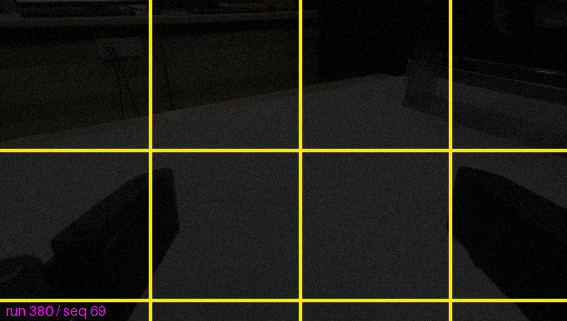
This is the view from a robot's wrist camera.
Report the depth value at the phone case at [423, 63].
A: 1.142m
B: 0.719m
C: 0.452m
C: 0.452m
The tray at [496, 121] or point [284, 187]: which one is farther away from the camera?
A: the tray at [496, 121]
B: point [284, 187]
A: the tray at [496, 121]
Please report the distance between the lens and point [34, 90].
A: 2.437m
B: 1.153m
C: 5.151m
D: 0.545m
B: 1.153m
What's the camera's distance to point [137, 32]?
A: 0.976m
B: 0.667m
A: 0.976m
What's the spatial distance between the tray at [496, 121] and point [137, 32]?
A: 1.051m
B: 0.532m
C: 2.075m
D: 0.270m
A: 1.051m
